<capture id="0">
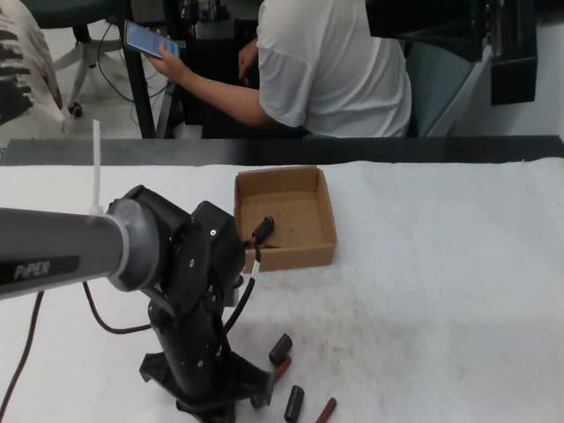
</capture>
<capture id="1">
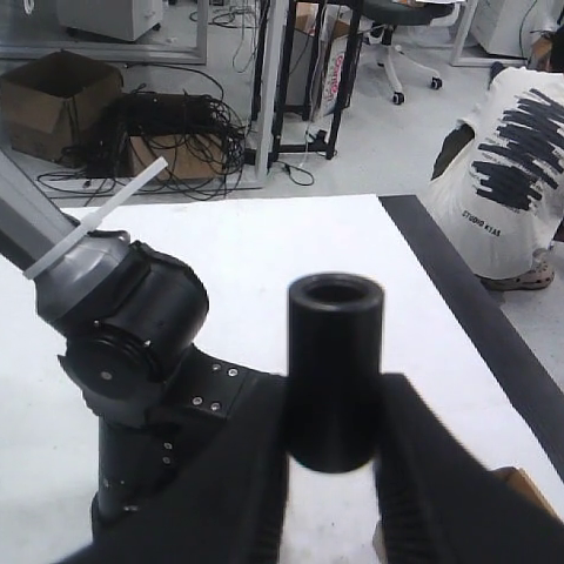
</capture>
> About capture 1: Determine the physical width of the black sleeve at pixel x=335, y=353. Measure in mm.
17 millimeters
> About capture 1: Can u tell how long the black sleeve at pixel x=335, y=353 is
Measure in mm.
37 millimeters
